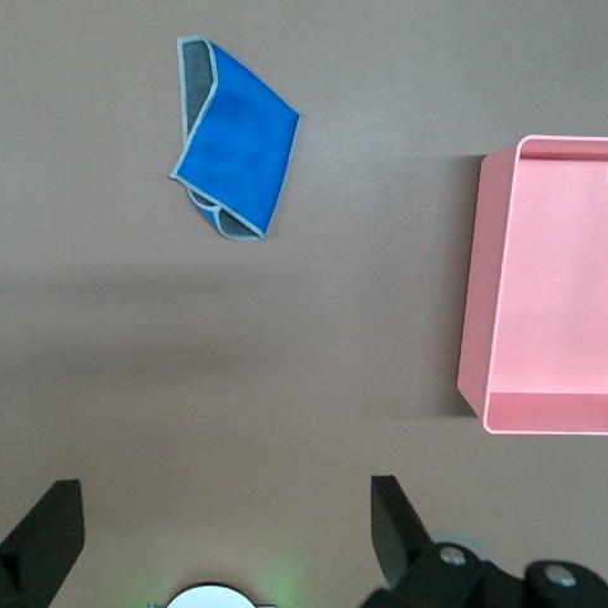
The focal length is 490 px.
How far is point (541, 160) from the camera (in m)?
0.578
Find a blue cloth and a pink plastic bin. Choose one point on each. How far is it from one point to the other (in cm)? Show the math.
Blue cloth: pixel (240, 127), depth ≈ 57.1 cm
Pink plastic bin: pixel (564, 342), depth ≈ 62.6 cm
Offset in the image plane ≈ 48.7 cm
Depth offset = 62.6 − 57.1 = 5.5 cm
Straight-line distance = √(offset in the image plane² + depth offset²) = √(48.7² + 5.5²) = 49.0 cm
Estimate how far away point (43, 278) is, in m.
0.614
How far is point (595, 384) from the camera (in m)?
0.637
